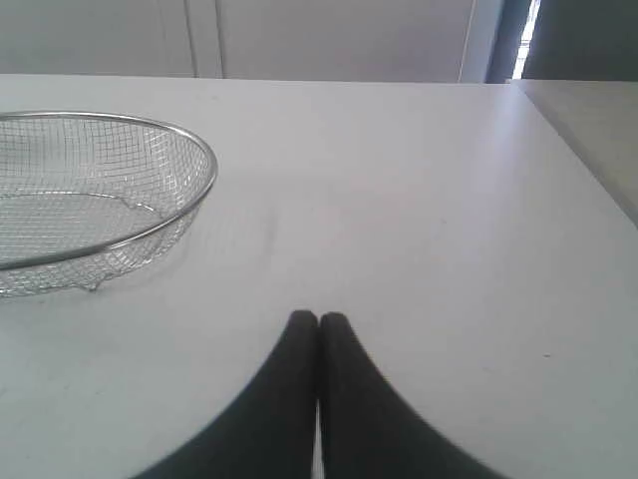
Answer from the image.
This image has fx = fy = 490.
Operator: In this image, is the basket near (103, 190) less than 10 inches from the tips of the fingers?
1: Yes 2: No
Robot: 2
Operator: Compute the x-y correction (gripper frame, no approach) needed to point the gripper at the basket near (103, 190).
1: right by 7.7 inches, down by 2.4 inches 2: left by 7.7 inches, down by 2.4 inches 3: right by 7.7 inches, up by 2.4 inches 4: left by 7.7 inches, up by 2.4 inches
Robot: 2
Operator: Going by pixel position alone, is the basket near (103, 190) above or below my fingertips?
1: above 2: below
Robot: 1
